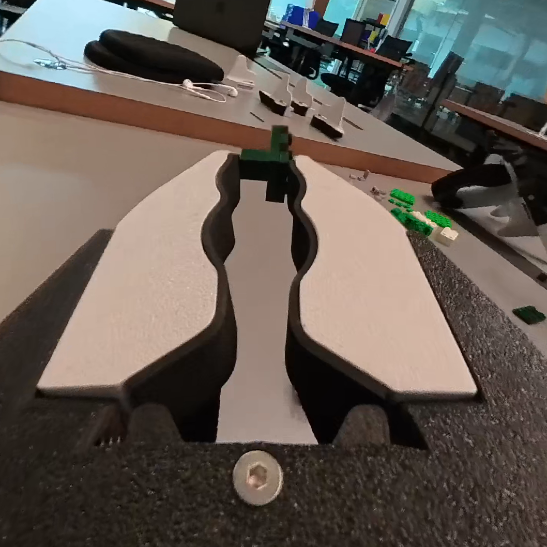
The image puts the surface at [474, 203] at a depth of 585 mm.
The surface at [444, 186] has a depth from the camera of 575 mm.
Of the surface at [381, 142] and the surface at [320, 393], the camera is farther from the surface at [381, 142].
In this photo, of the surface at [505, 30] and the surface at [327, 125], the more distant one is the surface at [505, 30].
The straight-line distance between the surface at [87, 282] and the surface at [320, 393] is 48 mm.
